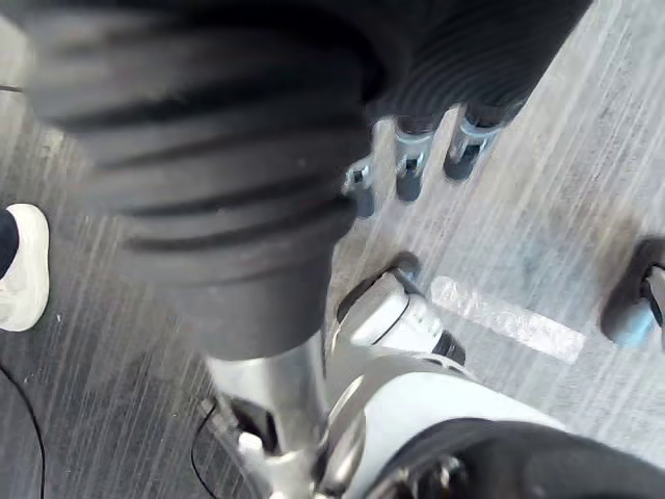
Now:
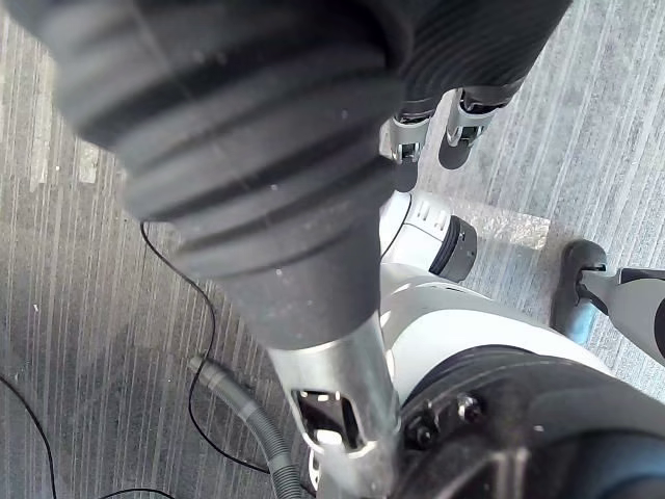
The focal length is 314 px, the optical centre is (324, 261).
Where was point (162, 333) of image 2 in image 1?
[177, 368]
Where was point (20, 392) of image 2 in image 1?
[27, 395]
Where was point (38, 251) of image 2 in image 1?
[72, 264]
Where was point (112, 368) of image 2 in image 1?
[122, 392]
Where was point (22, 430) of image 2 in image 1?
[20, 432]
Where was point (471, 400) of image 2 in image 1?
on the gripper
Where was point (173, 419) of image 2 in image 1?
[171, 453]
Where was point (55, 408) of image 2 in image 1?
[58, 417]
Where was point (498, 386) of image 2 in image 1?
on the gripper
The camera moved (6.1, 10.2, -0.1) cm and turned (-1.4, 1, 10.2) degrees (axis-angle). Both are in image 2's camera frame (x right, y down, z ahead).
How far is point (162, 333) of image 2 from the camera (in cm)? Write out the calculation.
Same point in image 1: (177, 368)
Lens distortion: small
With the camera's turn undone = (177, 368) rotated by (1.4, -1, -10.2) degrees = (192, 385)
Parallax in y = 385 - 333 = 52 px
Pixels from centre = 385 - 261 = 124 px
Depth = (focal length * move down - pixels from centre * move ahead) / parallax = (314 * 10.2 - 124 * (-0.1)) / 52 = (3202.8 - (-12.4)) / 52 = 3215.2 / 52 = 61.8 cm
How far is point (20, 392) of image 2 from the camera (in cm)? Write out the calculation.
Same point in image 1: (27, 395)
Lens distortion: small
With the camera's turn undone = (27, 395) rotated by (1.4, -1, -10.2) degrees = (48, 439)
Parallax in y = 439 - 392 = 47 px
Pixels from centre = 439 - 261 = 178 px
Depth = (focal length * move down - pixels from centre * move ahead) / parallax = (314 * 10.2 - 178 * (-0.1)) / 47 = (3202.8 - (-17.8)) / 47 = 3220.6 / 47 = 68.5 cm
